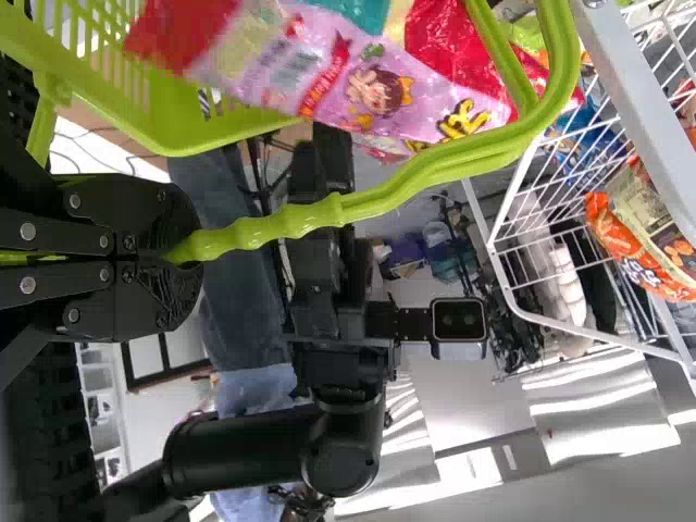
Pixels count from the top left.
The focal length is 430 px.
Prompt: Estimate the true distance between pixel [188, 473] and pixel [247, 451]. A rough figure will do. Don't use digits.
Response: seven centimetres

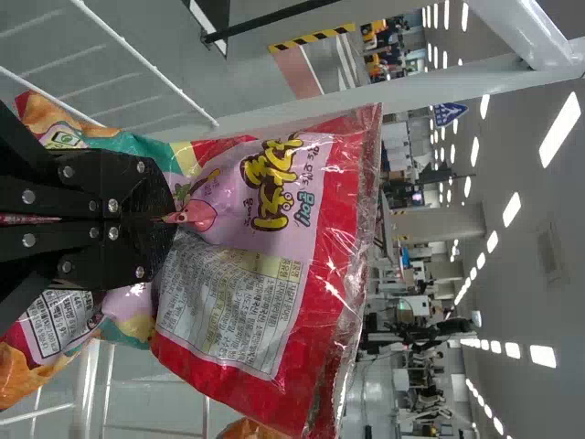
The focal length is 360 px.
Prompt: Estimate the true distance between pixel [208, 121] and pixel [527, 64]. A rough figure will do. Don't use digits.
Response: twenty centimetres

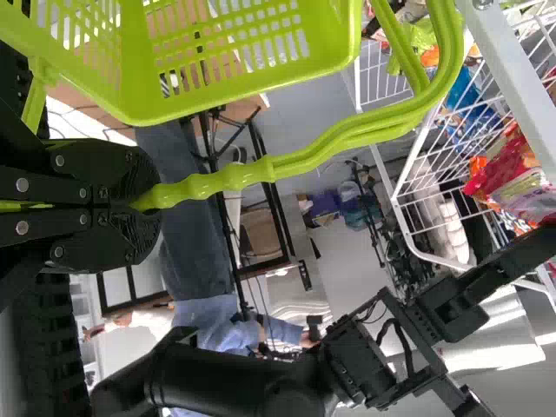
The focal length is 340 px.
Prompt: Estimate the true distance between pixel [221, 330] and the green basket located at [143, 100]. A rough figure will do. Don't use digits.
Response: one hundred eighteen centimetres

